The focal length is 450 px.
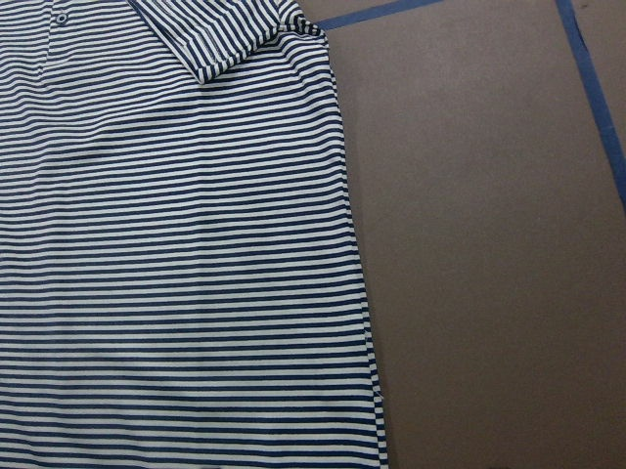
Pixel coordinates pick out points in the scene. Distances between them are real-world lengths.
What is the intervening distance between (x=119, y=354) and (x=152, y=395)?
38 mm

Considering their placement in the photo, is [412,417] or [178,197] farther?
[178,197]

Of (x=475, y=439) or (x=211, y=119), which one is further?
(x=211, y=119)

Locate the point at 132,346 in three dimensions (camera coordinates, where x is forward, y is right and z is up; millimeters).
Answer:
(316, -127, -79)

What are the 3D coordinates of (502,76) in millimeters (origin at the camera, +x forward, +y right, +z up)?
(314, 131, 109)

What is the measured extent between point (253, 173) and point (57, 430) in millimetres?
227

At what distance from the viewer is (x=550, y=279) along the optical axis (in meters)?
0.276

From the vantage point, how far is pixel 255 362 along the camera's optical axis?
295 mm

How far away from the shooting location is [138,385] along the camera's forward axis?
30.9 cm

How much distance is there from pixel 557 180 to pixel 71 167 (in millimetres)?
358

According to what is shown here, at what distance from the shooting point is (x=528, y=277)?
0.916ft

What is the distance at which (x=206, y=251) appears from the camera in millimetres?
321

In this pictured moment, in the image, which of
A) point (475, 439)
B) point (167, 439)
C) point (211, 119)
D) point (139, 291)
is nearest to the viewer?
point (475, 439)

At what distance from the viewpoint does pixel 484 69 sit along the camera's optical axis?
12.51 inches

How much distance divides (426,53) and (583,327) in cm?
21.2

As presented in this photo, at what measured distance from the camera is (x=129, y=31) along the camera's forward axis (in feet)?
1.284

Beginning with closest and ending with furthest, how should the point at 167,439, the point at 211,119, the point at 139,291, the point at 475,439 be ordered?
the point at 475,439
the point at 167,439
the point at 139,291
the point at 211,119

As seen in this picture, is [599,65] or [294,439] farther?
[599,65]

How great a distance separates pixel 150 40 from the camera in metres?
0.380

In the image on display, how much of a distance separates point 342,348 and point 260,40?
239mm

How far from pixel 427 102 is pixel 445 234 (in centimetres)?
9.7

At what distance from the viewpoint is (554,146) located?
11.62 inches

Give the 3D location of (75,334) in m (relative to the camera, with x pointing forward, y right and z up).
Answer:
(0.327, -0.173, -0.074)
